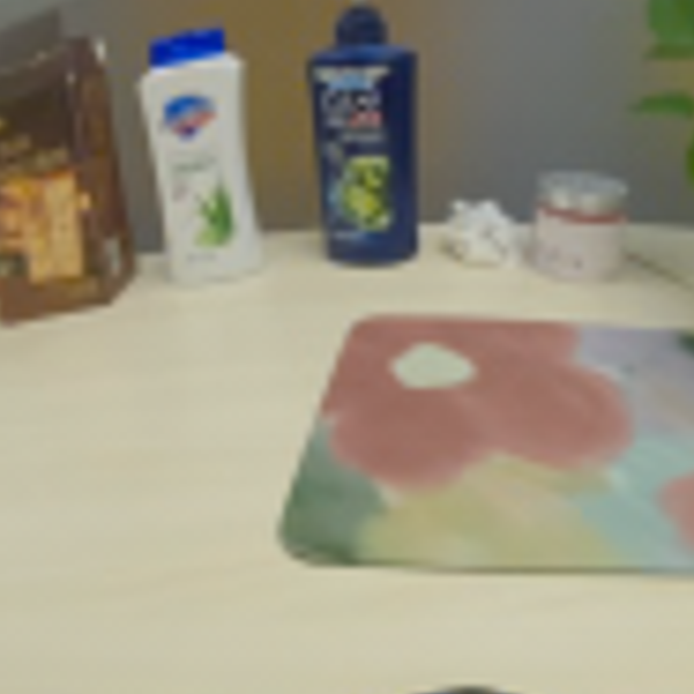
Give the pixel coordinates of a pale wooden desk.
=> [3, 608]
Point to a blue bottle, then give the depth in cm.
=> [361, 123], 45.3 cm
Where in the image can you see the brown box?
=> [41, 197]
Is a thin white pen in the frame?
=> No
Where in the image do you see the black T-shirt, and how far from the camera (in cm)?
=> This image doesn't seem to have a black T-shirt in it.
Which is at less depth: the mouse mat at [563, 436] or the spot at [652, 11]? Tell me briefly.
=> Looks like the mouse mat at [563, 436].
